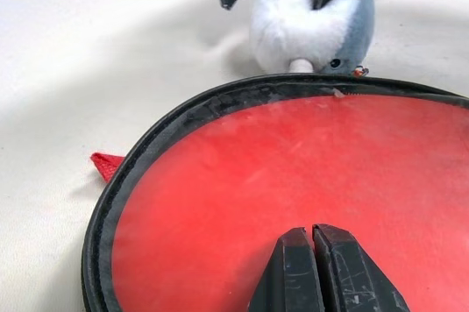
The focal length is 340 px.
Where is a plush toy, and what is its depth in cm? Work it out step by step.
Pixel: (307, 30)
Edges: (251, 31), (373, 31)
Span in the image = 373 - 251 = 122 px
Real span ≈ 7.1 cm
Depth = focal length × real span / span in the image = 340 × 7.1 / 122 = 19.8 cm
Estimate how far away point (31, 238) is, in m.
0.135
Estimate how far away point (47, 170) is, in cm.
16.2
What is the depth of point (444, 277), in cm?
10.4
